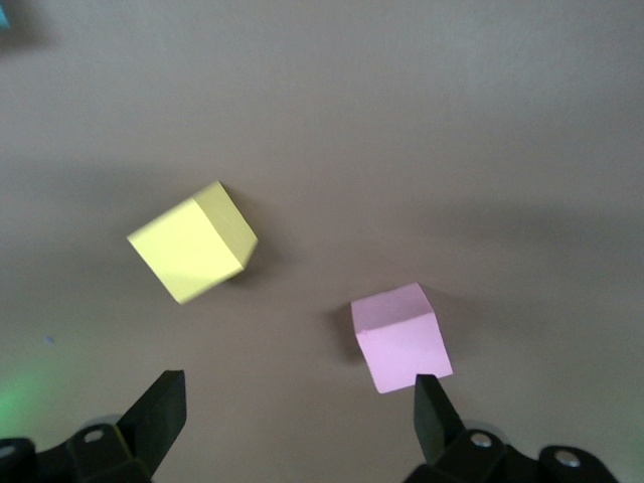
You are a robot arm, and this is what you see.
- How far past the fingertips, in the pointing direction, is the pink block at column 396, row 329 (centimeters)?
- About 13.9 cm
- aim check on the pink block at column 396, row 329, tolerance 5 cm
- No
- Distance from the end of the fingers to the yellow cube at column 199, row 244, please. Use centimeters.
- About 15.2 cm
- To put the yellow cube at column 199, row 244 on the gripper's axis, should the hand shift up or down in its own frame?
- Up
